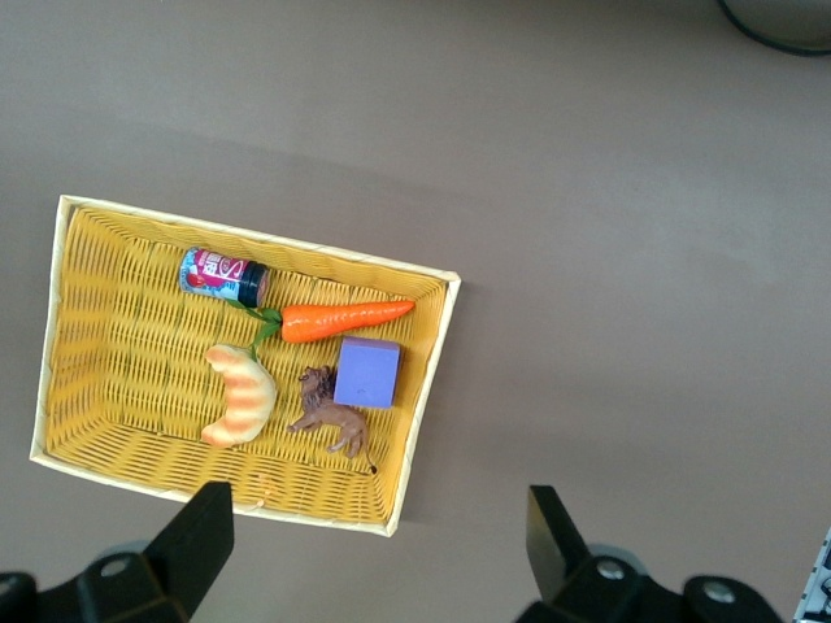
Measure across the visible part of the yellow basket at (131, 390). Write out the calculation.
True size: about 38.3 cm
Edges: (47, 331), (424, 408)
Size in the image = sqrt((424 - 47)^2 + (408 - 331)^2) = 385 px
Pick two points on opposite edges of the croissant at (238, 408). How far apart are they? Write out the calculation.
True size: about 10.1 cm
Edges: (237, 442), (242, 349)
Size in the image = sqrt((242 - 237)^2 + (442 - 349)^2) = 93 px
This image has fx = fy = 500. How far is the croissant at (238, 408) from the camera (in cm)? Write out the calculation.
Distance from the camera = focal length * true size / size in the image = 500 * 10.1 / 93 = 54.3 cm
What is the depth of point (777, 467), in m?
0.602
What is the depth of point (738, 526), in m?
0.610
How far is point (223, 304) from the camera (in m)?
0.555
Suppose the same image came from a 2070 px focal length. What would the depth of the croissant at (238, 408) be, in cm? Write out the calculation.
Distance from the camera = focal length * true size / size in the image = 2070 * 10.1 / 93 = 224.8 cm
